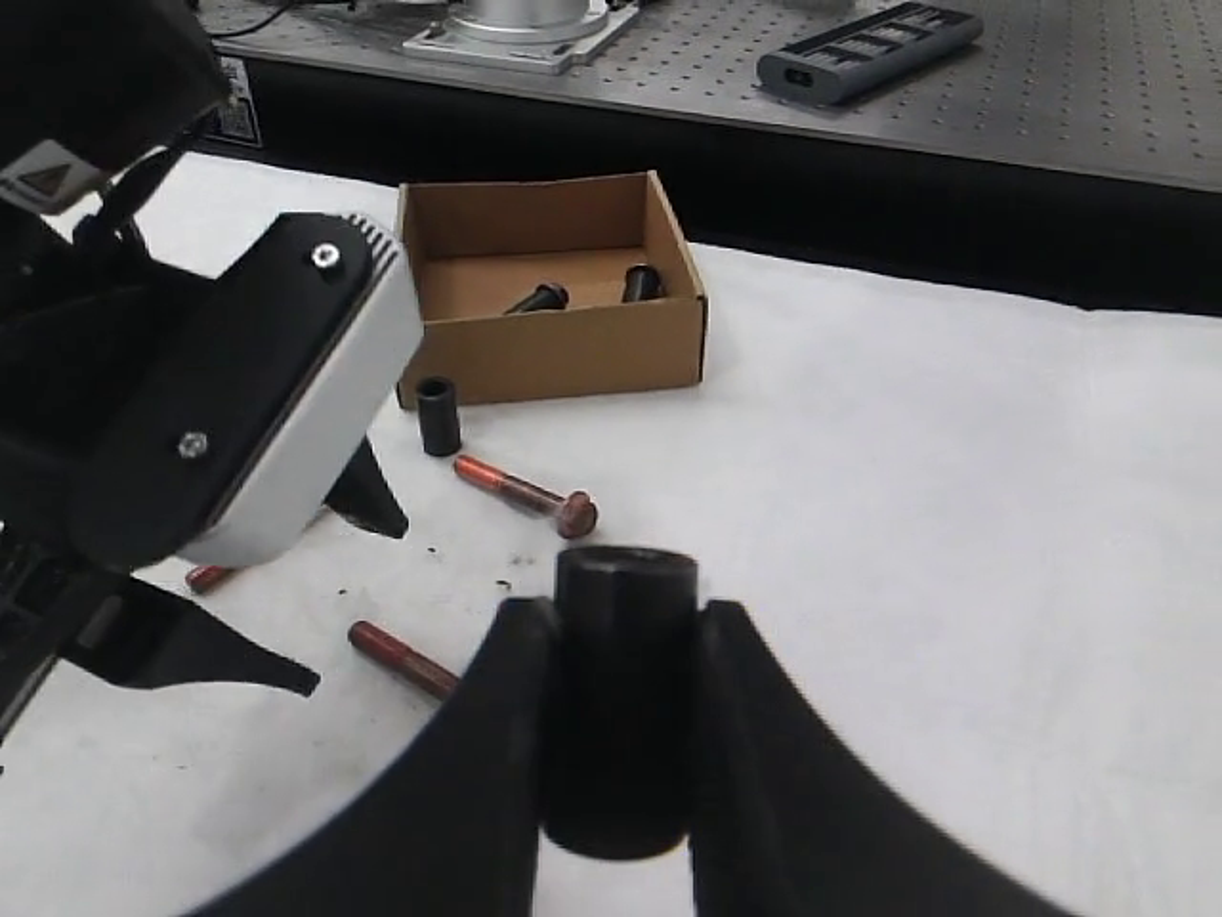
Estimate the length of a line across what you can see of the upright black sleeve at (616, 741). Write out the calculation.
True span ≈ 3.7 cm
Edge pixels: (611, 860), (625, 547)
Apparent span = sqrt((625 - 611)^2 + (860 - 547)^2) = 313 px
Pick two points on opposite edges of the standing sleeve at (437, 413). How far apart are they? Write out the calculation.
True span ≈ 3.6 cm
Edge pixels: (433, 377), (443, 456)
Apparent span = sqrt((443 - 433)^2 + (456 - 377)^2) = 80 px
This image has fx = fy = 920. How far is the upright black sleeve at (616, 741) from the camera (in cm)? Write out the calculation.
Depth = focal length * true span / apparent span = 920 * 3.7 / 313 = 10.9 cm
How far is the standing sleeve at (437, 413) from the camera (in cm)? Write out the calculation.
Depth = focal length * true span / apparent span = 920 * 3.6 / 80 = 41.4 cm
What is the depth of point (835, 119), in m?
0.62
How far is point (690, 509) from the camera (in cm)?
39.8
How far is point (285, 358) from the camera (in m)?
0.18
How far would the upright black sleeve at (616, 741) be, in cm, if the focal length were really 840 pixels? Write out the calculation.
Depth = focal length * true span / apparent span = 840 * 3.7 / 313 = 9.9 cm
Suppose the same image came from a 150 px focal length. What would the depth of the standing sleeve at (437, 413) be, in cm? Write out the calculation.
Depth = focal length * true span / apparent span = 150 * 3.6 / 80 = 6.8 cm
